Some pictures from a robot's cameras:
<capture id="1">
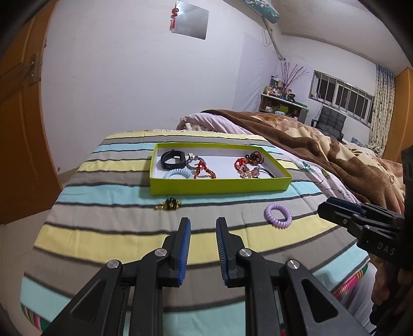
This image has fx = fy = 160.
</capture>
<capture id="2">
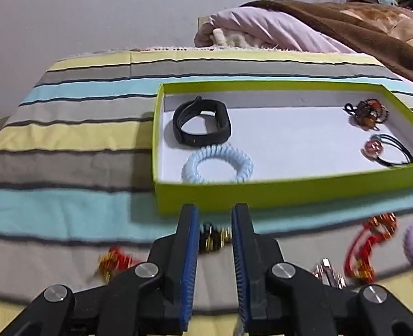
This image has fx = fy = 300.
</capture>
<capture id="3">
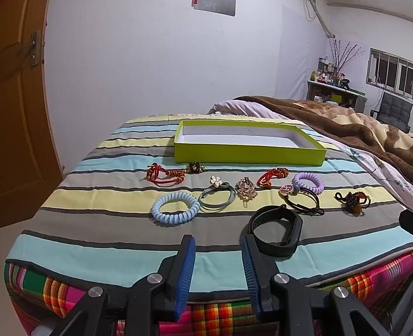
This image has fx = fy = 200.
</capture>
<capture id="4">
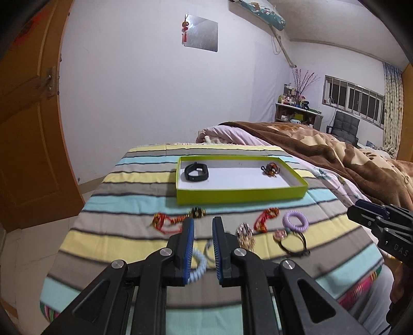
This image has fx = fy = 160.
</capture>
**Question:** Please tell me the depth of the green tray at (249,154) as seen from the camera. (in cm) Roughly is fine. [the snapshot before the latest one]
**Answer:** 33 cm.

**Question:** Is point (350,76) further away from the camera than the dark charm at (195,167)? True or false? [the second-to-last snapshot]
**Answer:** True.

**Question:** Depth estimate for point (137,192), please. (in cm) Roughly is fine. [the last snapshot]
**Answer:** 31 cm.

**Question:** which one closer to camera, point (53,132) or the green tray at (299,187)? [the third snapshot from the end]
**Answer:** The green tray at (299,187).

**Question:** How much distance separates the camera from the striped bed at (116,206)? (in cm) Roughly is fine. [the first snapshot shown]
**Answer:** 22 cm.

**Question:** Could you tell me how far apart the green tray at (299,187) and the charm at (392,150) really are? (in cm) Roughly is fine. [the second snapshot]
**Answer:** 15 cm.

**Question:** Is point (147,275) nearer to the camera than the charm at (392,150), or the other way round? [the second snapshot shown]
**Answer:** Point (147,275).

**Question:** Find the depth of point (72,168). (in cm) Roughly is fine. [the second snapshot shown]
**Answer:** 25 cm.

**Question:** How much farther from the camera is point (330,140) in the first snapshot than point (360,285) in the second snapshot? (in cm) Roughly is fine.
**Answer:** 58 cm.

